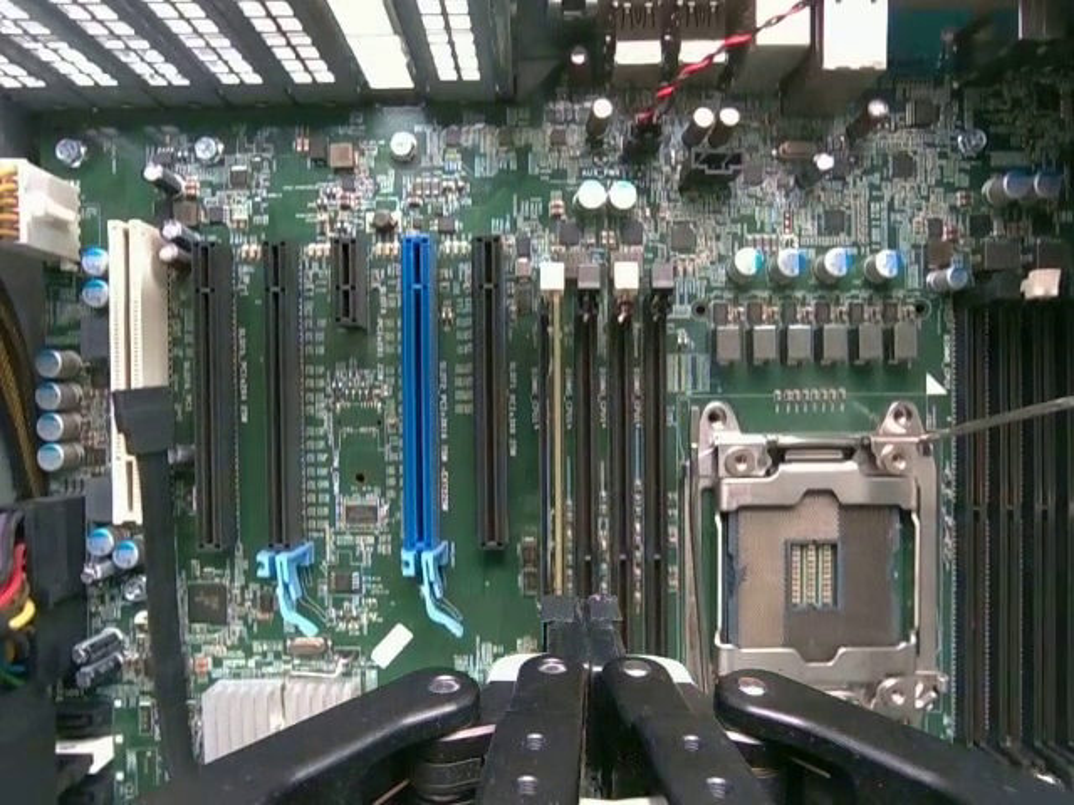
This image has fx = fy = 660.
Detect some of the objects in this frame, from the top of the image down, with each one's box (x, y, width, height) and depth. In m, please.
cylindrical capacitor: [586, 97, 28, 44], 0.187 m
cylindrical capacitor: [681, 106, 36, 42], 0.188 m
cylindrical capacitor: [706, 106, 36, 42], 0.187 m
cylindrical capacitor: [143, 163, 42, 33], 0.189 m
cylindrical capacitor: [982, 171, 50, 37], 0.192 m
white expansion slot: [107, 220, 62, 305], 0.186 m
blue expansion slot: [401, 235, 62, 401], 0.187 m
black expansion slot: [331, 235, 40, 95], 0.190 m
black expansion slot: [472, 236, 36, 314], 0.193 m
black expansion slot: [262, 242, 42, 303], 0.194 m
black memory slot: [191, 243, 47, 307], 0.196 m
cylindrical capacitor: [814, 247, 38, 38], 0.192 m
cylindrical capacitor: [728, 247, 37, 38], 0.192 m
cylindrical capacitor: [863, 250, 40, 35], 0.191 m
cylindrical capacitor: [34, 349, 48, 30], 0.192 m
cylindrical capacitor: [35, 382, 47, 29], 0.193 m
black flat cable: [112, 387, 86, 395], 0.180 m
cylindrical capacitor: [35, 413, 49, 28], 0.193 m
cylindrical capacitor: [37, 443, 47, 30], 0.193 m
cylindrical capacitor: [72, 627, 51, 39], 0.197 m

